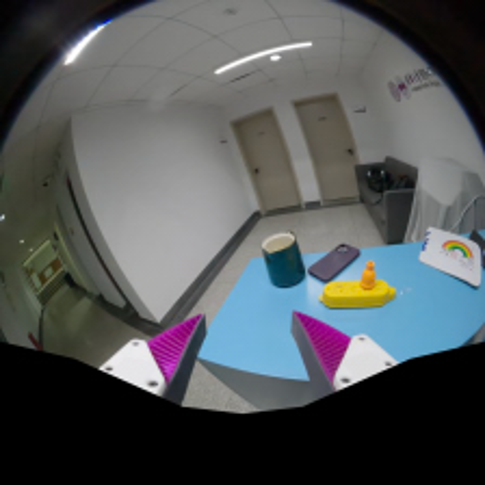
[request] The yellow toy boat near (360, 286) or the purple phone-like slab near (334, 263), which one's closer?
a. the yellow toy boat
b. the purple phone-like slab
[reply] a
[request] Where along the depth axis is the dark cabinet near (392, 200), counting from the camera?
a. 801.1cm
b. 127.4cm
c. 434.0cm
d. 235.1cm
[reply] b
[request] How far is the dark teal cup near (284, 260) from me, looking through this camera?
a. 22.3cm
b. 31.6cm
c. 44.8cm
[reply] c
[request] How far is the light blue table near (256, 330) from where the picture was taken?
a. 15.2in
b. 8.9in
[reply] a
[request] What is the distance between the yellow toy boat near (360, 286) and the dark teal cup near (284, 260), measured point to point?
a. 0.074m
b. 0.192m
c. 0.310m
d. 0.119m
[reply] b
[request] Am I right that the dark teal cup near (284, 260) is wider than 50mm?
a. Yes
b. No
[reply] a
